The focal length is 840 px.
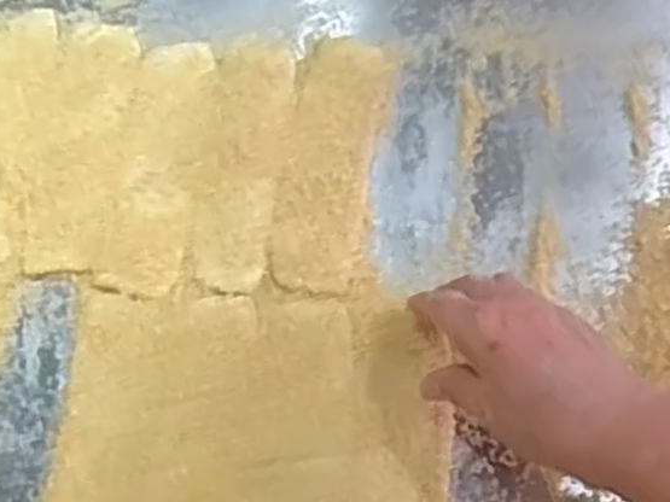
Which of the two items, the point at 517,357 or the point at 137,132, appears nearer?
the point at 517,357

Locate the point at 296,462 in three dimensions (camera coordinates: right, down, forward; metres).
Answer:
(-0.022, 0.121, 0.481)

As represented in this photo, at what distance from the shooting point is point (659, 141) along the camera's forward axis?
565 mm

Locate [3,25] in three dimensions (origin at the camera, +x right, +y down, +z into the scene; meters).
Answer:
(-0.238, -0.161, 0.613)

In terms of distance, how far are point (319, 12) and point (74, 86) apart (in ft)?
0.593

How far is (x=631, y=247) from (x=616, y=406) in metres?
0.211

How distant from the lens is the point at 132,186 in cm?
55.6

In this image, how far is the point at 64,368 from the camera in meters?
0.519

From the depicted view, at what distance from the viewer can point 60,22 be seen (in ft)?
2.018

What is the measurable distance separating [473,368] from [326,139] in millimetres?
218

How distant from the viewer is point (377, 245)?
54.1cm

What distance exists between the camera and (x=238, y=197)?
550mm

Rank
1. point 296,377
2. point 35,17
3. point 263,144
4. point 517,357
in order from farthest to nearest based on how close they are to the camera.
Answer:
1. point 35,17
2. point 263,144
3. point 296,377
4. point 517,357

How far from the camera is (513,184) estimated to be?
0.559 metres

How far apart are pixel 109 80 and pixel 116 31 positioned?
43mm

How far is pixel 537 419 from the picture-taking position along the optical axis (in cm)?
37.0

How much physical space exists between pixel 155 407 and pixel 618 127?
1.165 ft

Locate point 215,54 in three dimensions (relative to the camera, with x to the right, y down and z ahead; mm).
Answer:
(-84, -138, 595)

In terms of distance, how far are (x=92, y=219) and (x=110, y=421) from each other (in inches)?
5.24

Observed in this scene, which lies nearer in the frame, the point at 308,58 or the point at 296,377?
the point at 296,377

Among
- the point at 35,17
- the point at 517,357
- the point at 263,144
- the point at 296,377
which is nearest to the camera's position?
the point at 517,357

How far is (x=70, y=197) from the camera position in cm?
55.5

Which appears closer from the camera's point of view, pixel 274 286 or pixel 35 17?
pixel 274 286
